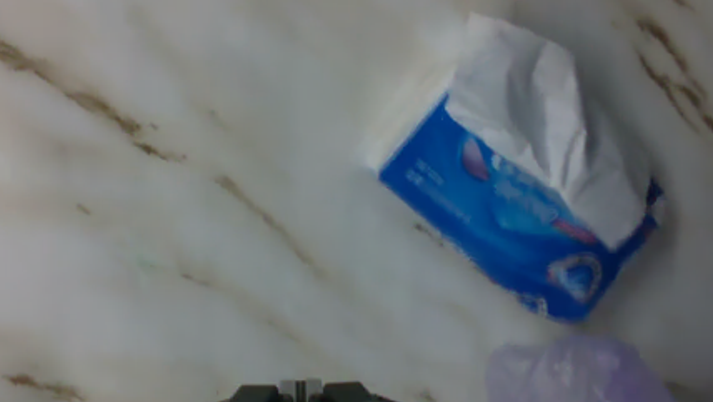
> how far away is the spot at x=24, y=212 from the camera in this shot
About 39.0 centimetres from the camera.
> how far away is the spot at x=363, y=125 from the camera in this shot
About 41.5 centimetres from the camera.
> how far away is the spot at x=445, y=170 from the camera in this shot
About 37.9 centimetres from the camera.
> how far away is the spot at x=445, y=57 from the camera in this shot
About 41.7 centimetres from the camera.
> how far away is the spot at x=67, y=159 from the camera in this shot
About 39.0 centimetres from the camera.
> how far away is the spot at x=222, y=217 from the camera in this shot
About 40.9 centimetres from the camera.
